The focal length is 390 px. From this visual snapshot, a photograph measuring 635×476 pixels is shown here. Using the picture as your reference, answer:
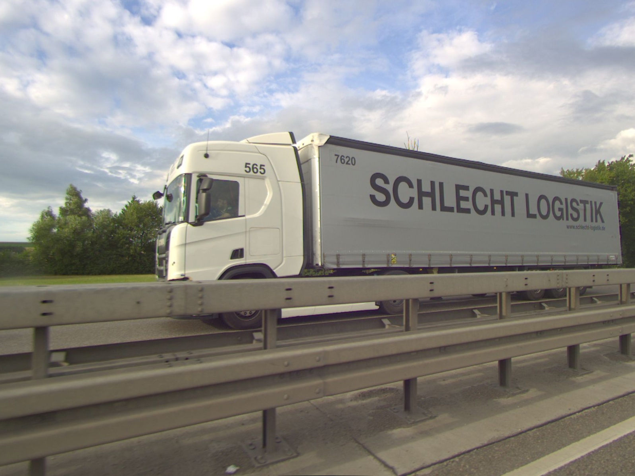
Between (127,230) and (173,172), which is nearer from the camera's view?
(173,172)

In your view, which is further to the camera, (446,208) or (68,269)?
(68,269)

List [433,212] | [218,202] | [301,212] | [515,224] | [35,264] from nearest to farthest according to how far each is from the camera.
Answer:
1. [218,202]
2. [301,212]
3. [433,212]
4. [515,224]
5. [35,264]

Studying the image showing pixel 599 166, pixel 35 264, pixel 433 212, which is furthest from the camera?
pixel 35 264

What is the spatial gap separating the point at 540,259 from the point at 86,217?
7484 centimetres

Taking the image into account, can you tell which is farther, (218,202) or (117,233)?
(117,233)

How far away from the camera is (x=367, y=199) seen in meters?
9.10

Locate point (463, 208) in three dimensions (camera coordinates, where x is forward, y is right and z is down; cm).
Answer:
(1072, 405, -78)

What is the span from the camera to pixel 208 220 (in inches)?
290

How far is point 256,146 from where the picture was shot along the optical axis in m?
7.96

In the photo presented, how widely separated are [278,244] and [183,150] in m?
2.50

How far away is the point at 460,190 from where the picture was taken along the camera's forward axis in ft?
35.2

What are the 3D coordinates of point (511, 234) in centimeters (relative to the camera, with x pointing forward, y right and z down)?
(1181, 594, -11)

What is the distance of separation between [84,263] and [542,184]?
70155mm

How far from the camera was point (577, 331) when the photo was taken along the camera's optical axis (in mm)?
4052

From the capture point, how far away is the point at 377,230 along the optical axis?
9.16 meters

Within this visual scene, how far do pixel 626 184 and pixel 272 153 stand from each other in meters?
36.8

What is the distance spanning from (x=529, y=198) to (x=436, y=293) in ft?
35.6

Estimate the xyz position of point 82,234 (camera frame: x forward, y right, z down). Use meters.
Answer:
(65.54, -38.76, -0.50)

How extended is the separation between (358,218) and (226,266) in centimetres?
317

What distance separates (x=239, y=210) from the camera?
303 inches

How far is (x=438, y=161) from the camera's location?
34.2 ft

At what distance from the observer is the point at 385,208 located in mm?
9335
